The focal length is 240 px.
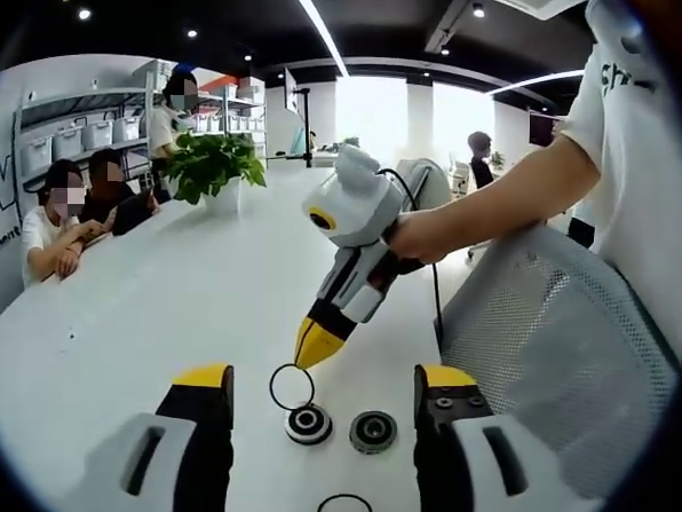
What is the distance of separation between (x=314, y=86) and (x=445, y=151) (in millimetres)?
3468

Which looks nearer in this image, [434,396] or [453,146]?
[434,396]

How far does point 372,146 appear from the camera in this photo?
510.0cm

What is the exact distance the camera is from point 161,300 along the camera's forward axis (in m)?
0.338

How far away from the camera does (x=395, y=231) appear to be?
217mm

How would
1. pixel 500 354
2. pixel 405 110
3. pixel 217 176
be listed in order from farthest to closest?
pixel 405 110
pixel 217 176
pixel 500 354

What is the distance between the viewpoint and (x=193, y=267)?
445 mm

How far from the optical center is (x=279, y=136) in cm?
497.0

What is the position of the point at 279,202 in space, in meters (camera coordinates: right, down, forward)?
(-0.232, -0.205, 0.884)

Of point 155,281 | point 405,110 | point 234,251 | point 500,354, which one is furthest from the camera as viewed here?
point 405,110

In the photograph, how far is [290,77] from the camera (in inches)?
65.52

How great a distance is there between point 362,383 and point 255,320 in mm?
173

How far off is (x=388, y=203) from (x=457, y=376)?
14.9 centimetres

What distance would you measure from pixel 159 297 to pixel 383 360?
0.392 metres

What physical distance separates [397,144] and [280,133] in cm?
269.3

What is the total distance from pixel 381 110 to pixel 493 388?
580.2 cm

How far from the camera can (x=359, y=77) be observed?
448.6cm

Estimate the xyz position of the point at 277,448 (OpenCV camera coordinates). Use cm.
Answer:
(-5.5, 17.4, 16.2)

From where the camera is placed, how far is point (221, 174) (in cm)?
66.7

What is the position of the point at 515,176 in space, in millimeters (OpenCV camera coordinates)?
(200, -90, 213)

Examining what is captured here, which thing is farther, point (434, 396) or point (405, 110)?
point (405, 110)

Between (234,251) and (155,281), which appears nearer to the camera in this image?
(155,281)

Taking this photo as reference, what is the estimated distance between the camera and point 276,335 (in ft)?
0.973
